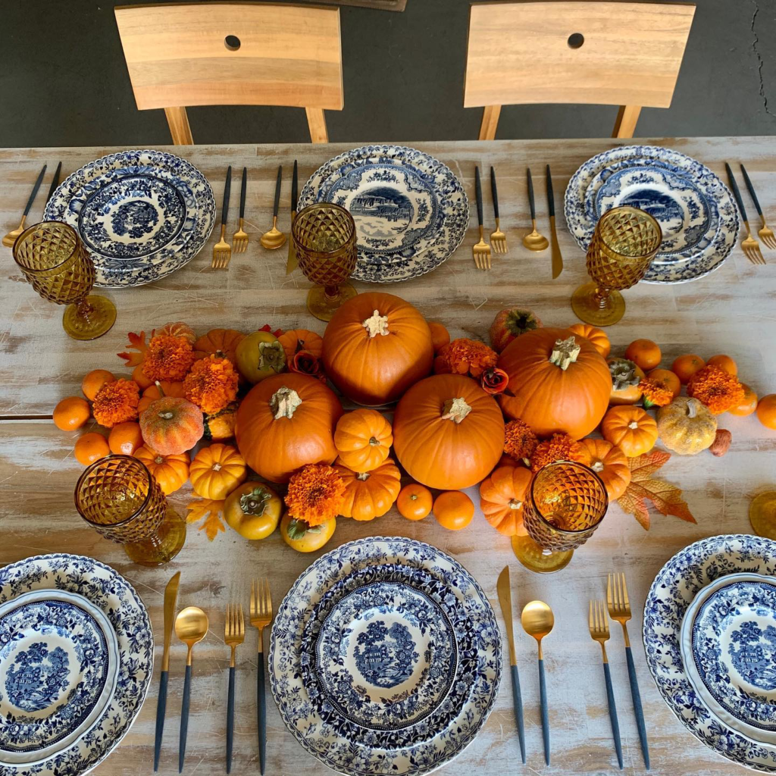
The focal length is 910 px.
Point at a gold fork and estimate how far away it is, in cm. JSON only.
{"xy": [623, 617], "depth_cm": 104.8}
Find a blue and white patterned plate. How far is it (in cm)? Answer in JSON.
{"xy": [680, 168], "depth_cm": 136.2}
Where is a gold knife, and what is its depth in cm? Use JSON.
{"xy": [164, 661], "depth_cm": 102.4}
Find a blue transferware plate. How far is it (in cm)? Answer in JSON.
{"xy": [386, 655], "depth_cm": 103.0}
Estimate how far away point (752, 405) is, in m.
1.169
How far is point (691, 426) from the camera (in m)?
1.127
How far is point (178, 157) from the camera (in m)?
1.406
